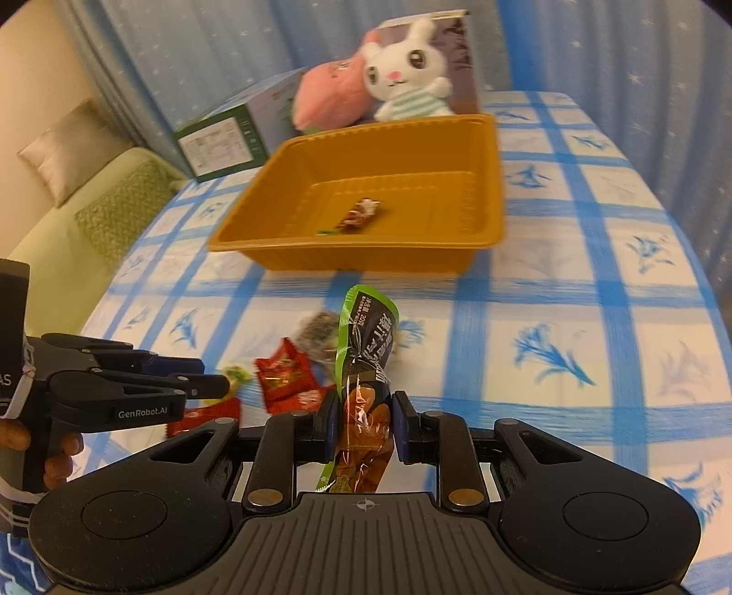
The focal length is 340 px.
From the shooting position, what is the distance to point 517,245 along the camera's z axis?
28.6cm

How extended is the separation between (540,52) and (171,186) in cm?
138.1

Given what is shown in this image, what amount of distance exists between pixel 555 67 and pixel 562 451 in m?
0.751

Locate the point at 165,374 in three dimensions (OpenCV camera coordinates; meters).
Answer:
(-0.162, 0.047, 0.242)

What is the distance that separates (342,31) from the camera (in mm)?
592

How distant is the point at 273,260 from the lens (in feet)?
1.077

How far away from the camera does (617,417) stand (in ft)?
0.570

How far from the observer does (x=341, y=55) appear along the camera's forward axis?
0.647 m

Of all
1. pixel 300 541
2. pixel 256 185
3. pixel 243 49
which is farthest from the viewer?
pixel 243 49

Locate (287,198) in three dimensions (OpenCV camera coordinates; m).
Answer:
(-0.097, -0.147, 0.401)

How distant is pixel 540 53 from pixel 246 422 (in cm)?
78.9

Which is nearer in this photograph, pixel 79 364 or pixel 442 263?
pixel 79 364

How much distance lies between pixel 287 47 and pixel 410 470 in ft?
3.166

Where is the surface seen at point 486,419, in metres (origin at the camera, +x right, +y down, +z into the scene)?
(0.079, 0.067, 0.206)

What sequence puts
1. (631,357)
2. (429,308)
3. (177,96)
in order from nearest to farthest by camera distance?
(631,357), (429,308), (177,96)

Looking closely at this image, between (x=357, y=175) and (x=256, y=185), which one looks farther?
(x=357, y=175)

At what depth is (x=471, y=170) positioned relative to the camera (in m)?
0.362

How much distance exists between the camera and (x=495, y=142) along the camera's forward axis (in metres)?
0.281

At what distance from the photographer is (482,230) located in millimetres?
225

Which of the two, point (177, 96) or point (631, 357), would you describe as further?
point (177, 96)

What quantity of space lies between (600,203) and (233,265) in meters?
0.426

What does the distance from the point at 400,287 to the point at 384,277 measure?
0.020 m

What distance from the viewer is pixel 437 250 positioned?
25.6 cm
